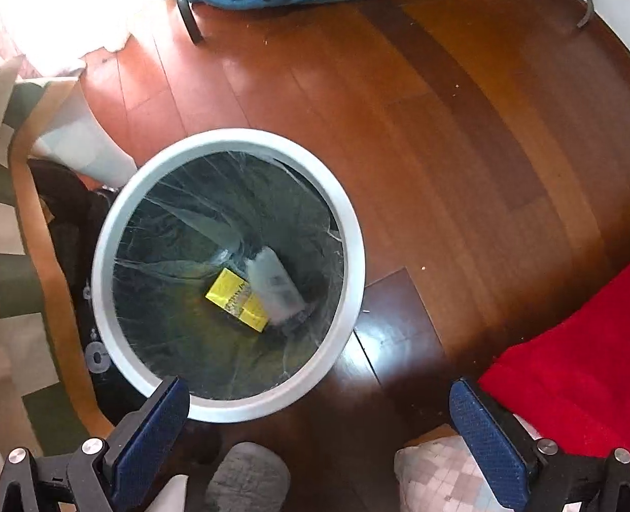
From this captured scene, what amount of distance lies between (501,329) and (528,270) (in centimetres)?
12.4

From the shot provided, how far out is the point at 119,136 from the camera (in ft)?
1.883

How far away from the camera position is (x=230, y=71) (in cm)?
57.9

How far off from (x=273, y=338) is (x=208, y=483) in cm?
31.7

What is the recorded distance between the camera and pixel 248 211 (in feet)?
1.214

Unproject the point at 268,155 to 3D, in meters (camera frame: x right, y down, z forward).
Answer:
(-0.039, -0.086, 0.257)

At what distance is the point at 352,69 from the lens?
561mm

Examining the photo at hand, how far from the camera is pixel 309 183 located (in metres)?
0.255

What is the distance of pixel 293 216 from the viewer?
0.342 metres

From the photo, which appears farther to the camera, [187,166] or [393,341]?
[393,341]

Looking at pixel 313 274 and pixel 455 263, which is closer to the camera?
pixel 313 274

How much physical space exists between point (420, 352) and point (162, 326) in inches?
15.08

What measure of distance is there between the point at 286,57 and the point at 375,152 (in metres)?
0.300

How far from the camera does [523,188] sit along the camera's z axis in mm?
503

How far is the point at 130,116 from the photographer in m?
0.581

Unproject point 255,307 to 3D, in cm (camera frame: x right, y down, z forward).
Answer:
(-8.9, 7.6, 45.6)

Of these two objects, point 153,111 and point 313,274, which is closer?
point 313,274

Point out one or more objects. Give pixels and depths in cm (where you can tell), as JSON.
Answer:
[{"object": "red blanket", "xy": [626, 341]}, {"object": "grey slipper", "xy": [248, 490], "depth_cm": 37.9}, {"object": "wooden floor", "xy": [448, 112], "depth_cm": 53.4}, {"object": "box", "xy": [236, 300], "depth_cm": 45.0}]
